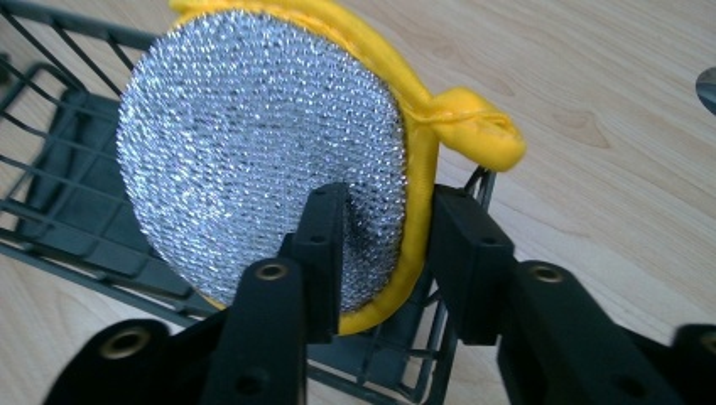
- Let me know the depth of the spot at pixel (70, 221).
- 7.9 in.
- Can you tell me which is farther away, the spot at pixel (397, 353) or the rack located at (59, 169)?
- The rack located at (59, 169).
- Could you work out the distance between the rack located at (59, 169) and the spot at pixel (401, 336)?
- 8.0 in.
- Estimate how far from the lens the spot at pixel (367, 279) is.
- 4.3 in.
